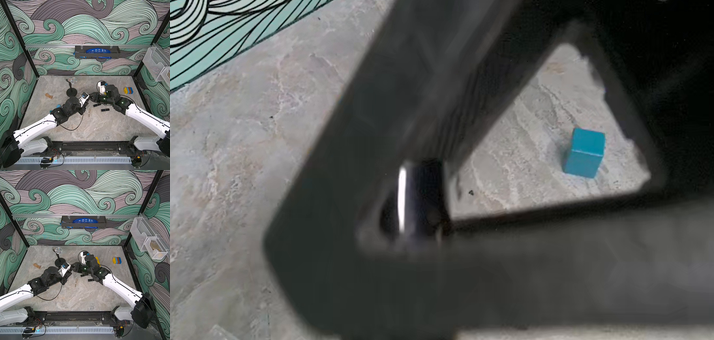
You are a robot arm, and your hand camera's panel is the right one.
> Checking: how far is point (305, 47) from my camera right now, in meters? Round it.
0.57
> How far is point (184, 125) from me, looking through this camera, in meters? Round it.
0.47
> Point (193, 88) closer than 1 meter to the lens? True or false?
true
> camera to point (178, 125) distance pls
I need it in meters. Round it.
0.47
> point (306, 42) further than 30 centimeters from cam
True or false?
true
